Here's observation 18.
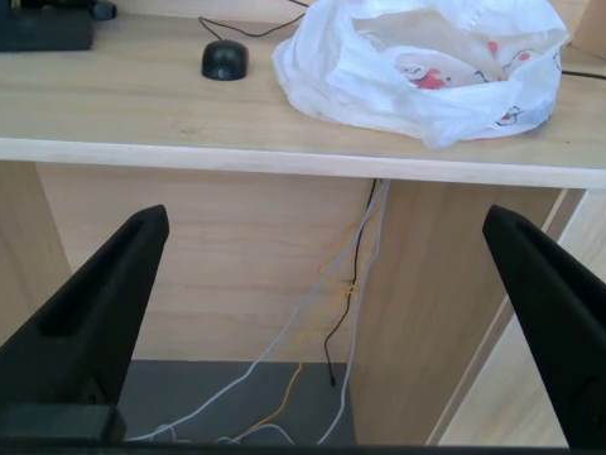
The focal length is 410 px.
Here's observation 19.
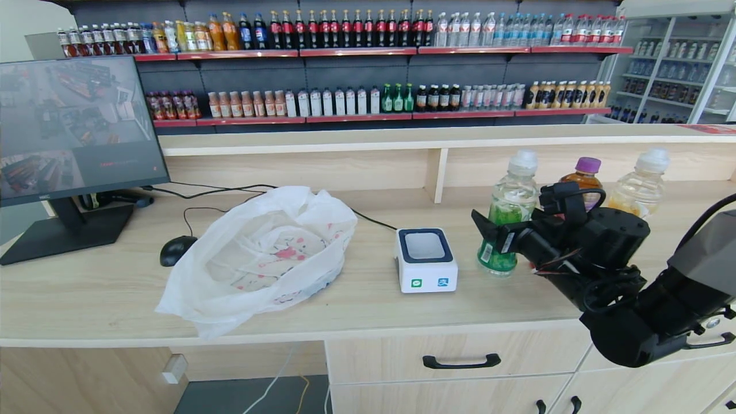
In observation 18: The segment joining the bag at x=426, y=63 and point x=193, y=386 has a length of 1.000 meters.
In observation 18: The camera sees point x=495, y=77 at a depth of 0.470 meters.
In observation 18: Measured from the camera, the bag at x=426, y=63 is 0.445 meters away.
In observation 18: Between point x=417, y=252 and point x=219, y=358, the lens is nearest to point x=417, y=252.
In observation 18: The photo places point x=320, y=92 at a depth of 0.360 meters.
